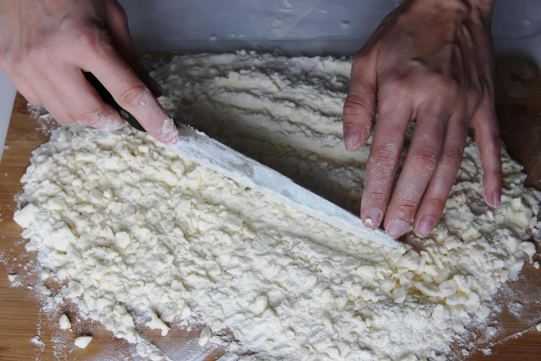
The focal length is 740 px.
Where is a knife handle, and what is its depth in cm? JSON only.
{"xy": [112, 101], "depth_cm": 47.4}
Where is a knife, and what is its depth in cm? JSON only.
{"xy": [257, 176], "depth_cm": 47.6}
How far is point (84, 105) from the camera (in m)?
0.461
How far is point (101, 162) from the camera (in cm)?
51.1
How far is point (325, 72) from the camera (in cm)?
57.6
